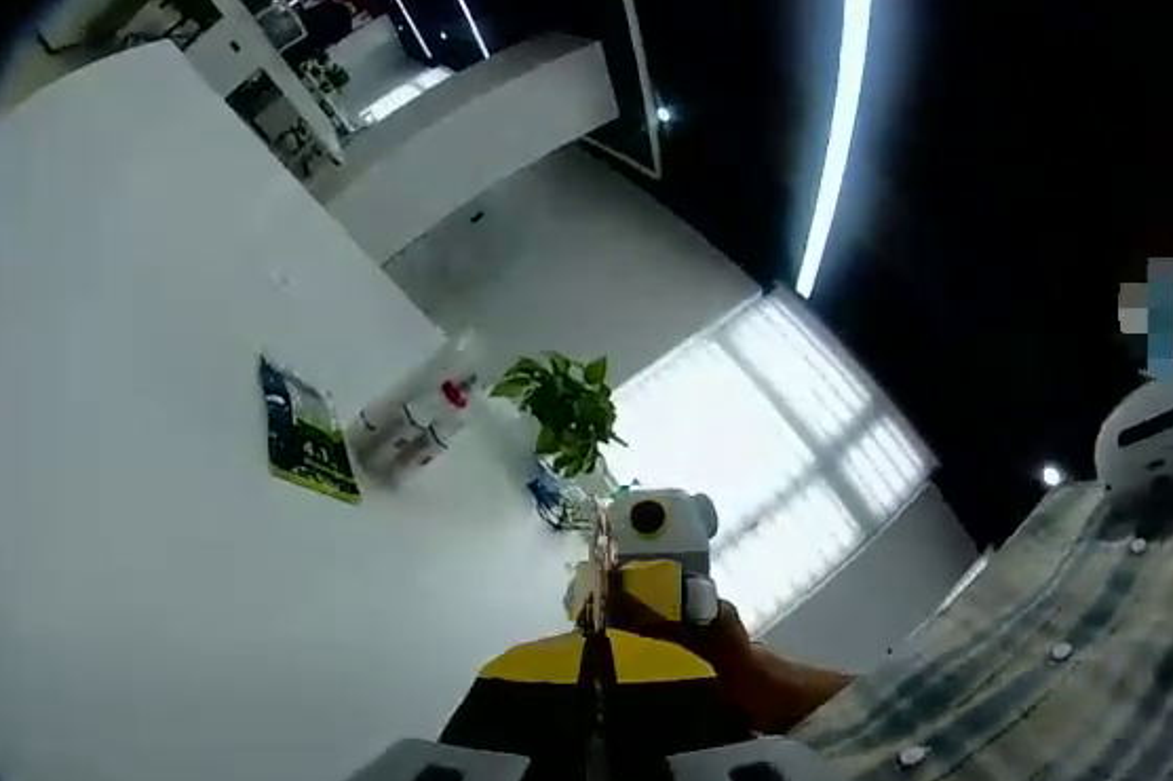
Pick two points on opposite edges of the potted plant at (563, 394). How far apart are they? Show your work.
Physical size ≈ 31.5 cm
Opposite edges: (536, 359), (602, 444)
Size in pixels = √((602 − 536)² + (444 − 359)²) = 108 px
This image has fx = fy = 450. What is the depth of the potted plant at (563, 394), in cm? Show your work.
Distance = focal length × physical size / size in pixels = 450 × 31.5 / 108 = 131.2 cm
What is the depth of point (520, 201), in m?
3.45
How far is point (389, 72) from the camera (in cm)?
395.8
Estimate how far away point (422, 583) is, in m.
0.41
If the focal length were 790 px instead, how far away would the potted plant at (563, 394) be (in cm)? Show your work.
Distance = focal length × physical size / size in pixels = 790 × 31.5 / 108 = 230.4 cm
